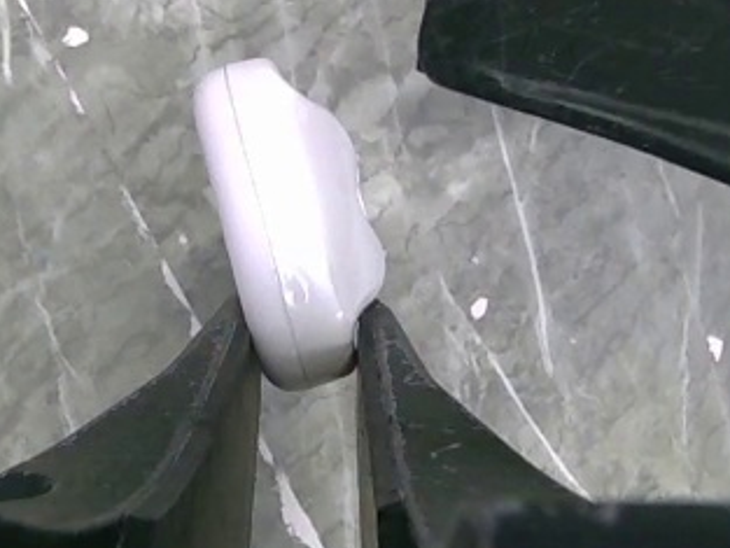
which one is more distant the surface at x=276, y=52 or the surface at x=276, y=446
Answer: The surface at x=276, y=52 is the more distant one.
how far between the surface at x=320, y=486 and the surface at x=276, y=446
Use cm. No need to be exact.
Answer: Roughly 1 centimeter.
Tell me how far into the scene the surface at x=152, y=194 sits, measured from the camera. Use cm. No need to be exact.
Answer: The depth is 24 centimeters.
At what distance from the camera does the surface at x=320, y=486 appear in cm? No need to be exact.
Answer: 8 centimeters or so.
Can you tell me which is farther away, the surface at x=670, y=411 or the surface at x=197, y=479?
Answer: Probably the surface at x=670, y=411.
How far into the scene is the surface at x=432, y=446, counting from the camera in cm? No need to be exact.
Answer: About 9 centimeters from the camera.
